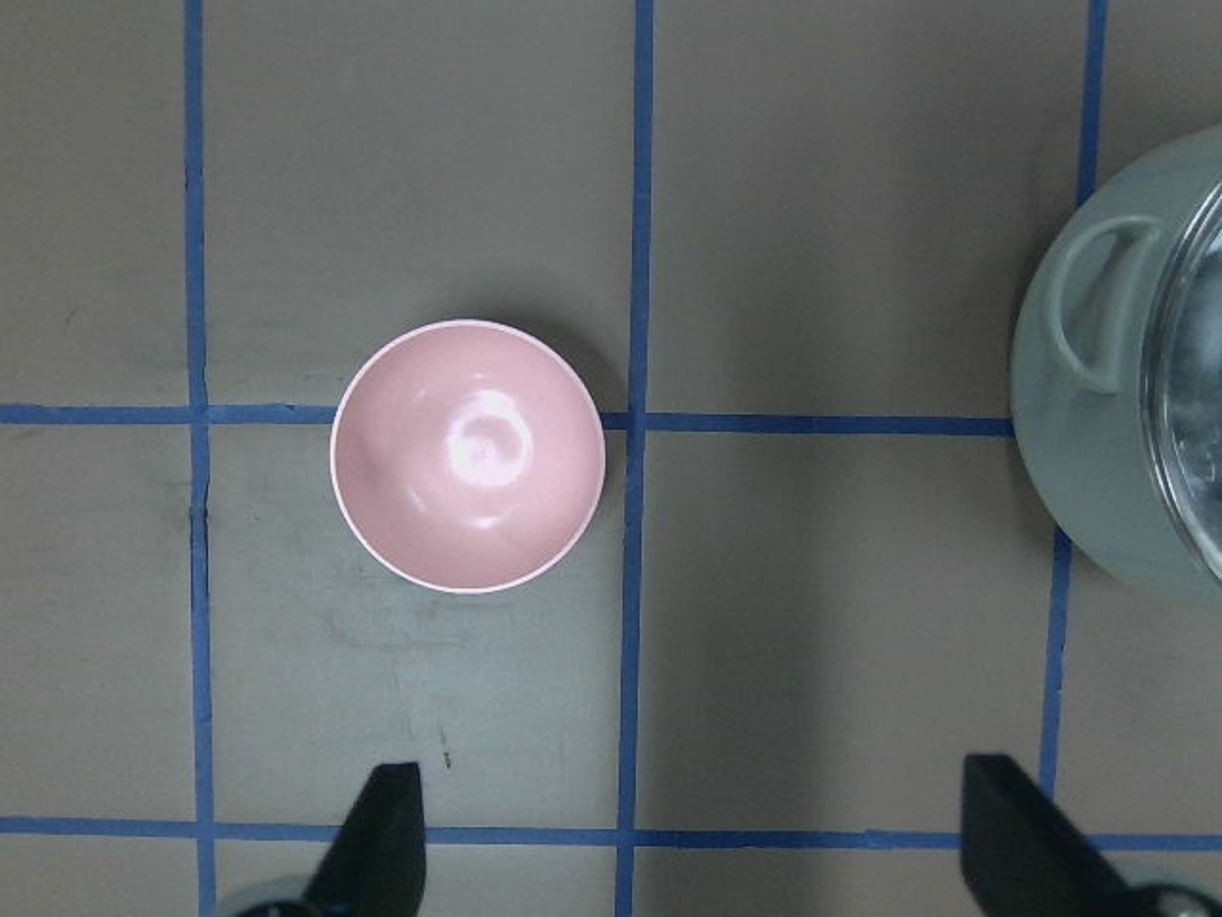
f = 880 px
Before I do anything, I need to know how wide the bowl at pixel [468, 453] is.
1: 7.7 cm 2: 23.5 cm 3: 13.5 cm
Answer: 3
